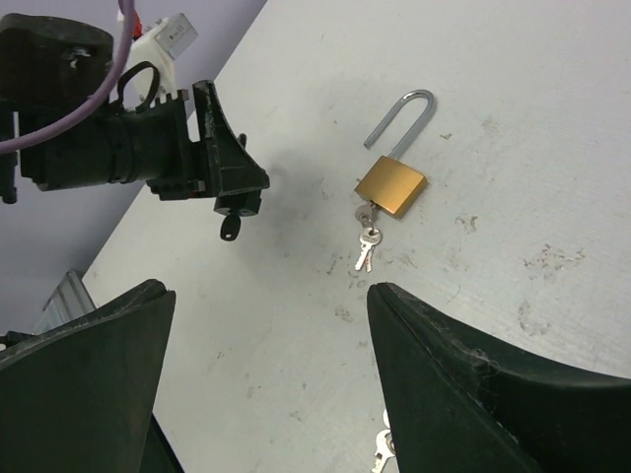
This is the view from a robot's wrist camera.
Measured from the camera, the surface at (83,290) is 68 centimetres away.
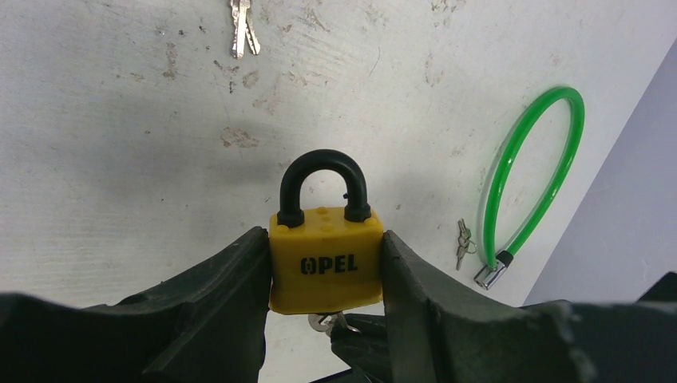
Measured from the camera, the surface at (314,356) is 33 centimetres away.
